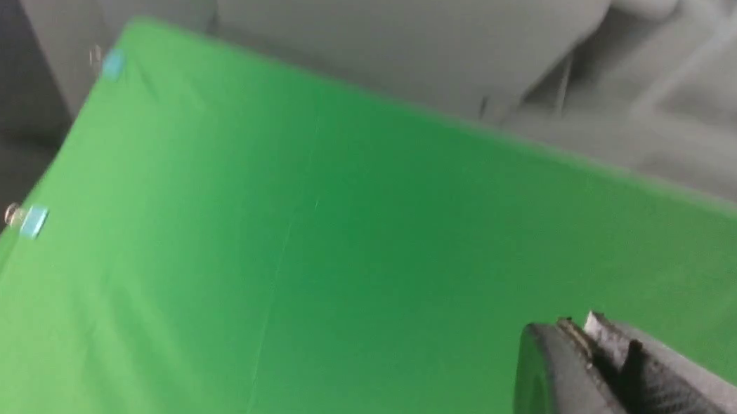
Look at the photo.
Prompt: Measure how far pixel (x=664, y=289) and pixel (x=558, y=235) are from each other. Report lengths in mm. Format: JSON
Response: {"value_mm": 136}

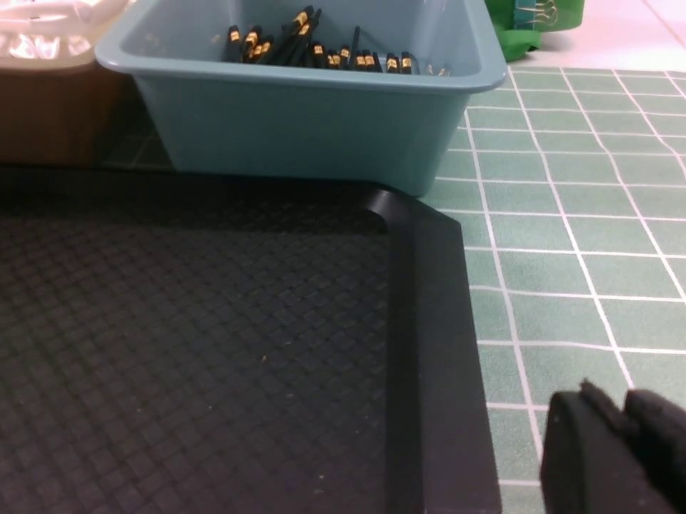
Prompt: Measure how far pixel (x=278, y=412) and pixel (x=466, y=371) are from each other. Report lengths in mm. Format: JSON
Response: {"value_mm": 83}

